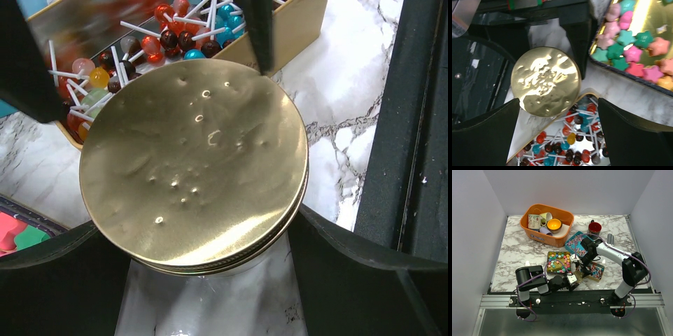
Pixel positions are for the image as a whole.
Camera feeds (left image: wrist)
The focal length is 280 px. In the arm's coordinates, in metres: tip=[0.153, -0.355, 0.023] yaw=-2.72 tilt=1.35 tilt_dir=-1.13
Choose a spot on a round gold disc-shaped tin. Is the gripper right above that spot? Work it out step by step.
Round gold disc-shaped tin: pixel (192, 161)
Going straight down, the gripper lands at: (214, 205)
Gap right in the picture ≈ 0.002 m
Gap up in the picture ≈ -0.005 m (measured in the arm's xy plane; from this camera angle, the point appears above the landing spot)
Picture right, in the arm's axes = (cos(yaw), sin(yaw)) = (cos(-2.72), sin(-2.72)) = (-0.912, -0.409)
Picture up, in the arm's axes = (-sin(yaw), cos(yaw)) = (0.409, -0.912)
Move = gap right × picture right + gap up × picture up = 0.002 × (-0.912, -0.409) + (-0.005) × (0.409, -0.912) = (-0.004, 0.004) m
Target = tip + move = (0.153, -0.355) + (-0.004, 0.004) = (0.149, -0.351) m
Distance to move = √((-0.004)² + 0.004²) = 0.006 m
Lined up (within 0.02 m)? 0.006 < 0.02, so yes
